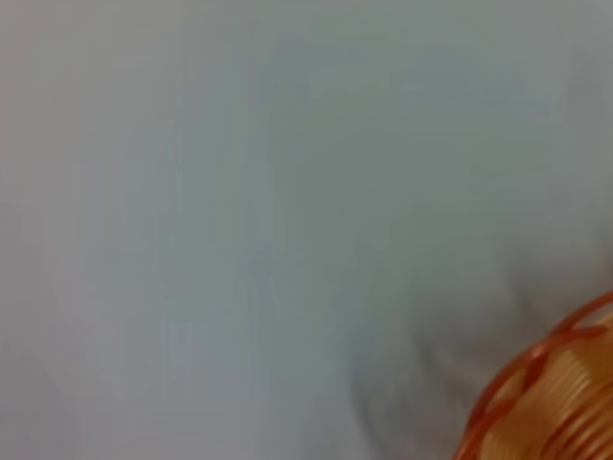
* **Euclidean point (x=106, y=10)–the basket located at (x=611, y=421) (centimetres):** 18
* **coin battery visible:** No.
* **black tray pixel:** Not found.
